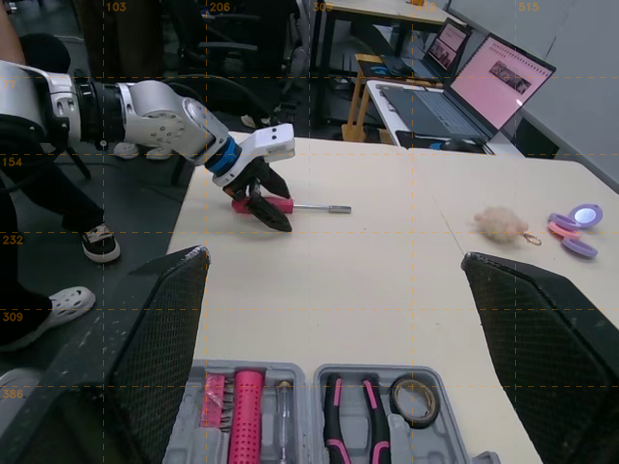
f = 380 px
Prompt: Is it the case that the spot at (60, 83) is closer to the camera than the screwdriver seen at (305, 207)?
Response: yes

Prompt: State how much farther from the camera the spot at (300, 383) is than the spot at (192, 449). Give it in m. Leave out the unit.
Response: 0.046

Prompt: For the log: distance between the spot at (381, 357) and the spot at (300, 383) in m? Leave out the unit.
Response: 0.097

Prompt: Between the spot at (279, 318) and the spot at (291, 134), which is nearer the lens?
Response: spot at (279, 318)

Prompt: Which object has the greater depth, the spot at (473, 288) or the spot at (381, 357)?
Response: spot at (381, 357)

